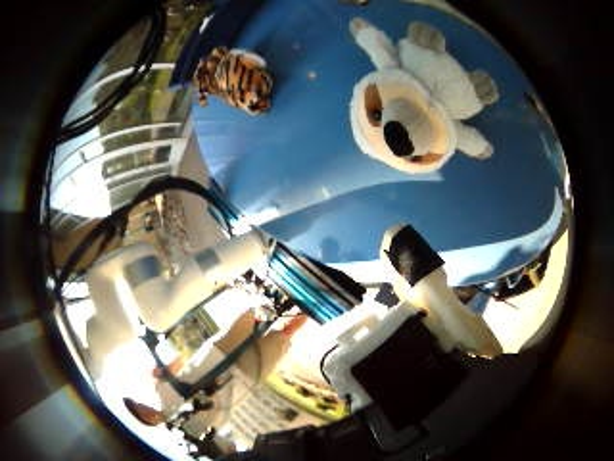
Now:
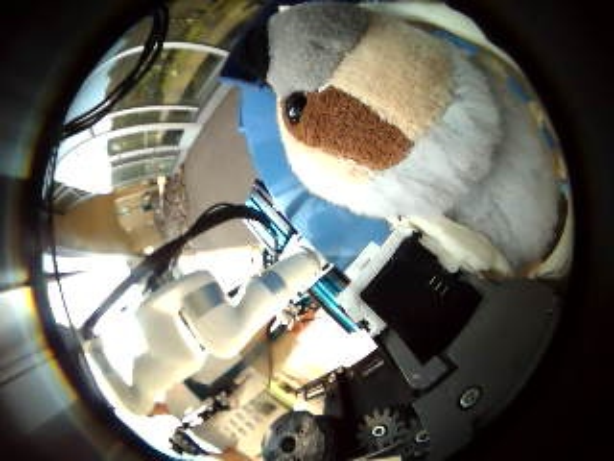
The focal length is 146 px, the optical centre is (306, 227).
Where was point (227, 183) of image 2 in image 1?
hidden
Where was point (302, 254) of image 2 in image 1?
[247, 231]
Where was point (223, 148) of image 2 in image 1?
hidden
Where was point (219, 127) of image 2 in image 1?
hidden
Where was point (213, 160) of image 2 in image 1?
[201, 171]
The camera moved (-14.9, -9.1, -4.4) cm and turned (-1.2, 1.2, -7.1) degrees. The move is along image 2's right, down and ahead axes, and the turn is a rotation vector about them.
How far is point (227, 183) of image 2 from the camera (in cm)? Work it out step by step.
Same point in image 1: hidden, so can't triangulate
Estimated depth ≈ 182.0 cm
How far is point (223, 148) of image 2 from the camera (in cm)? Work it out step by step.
Same point in image 1: hidden, so can't triangulate
Estimated depth ≈ 170.0 cm
